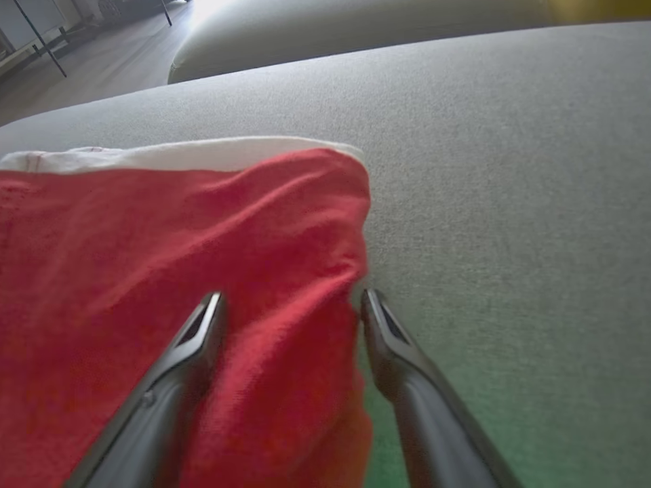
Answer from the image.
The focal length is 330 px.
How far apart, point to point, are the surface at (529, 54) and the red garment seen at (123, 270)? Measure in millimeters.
289 millimeters or so.
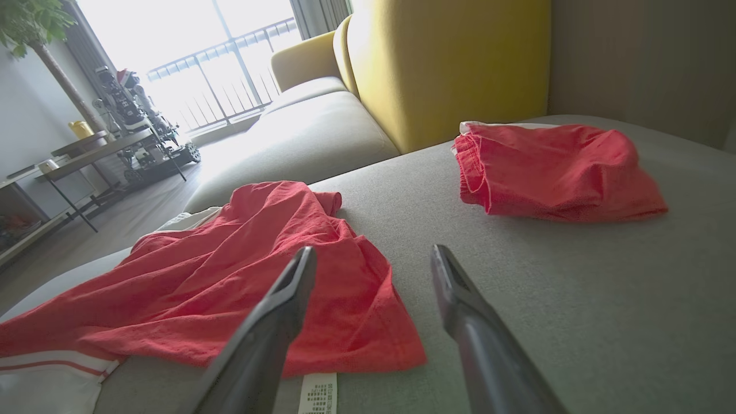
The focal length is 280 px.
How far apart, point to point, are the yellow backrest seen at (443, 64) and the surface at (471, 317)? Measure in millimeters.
526 millimeters or so.
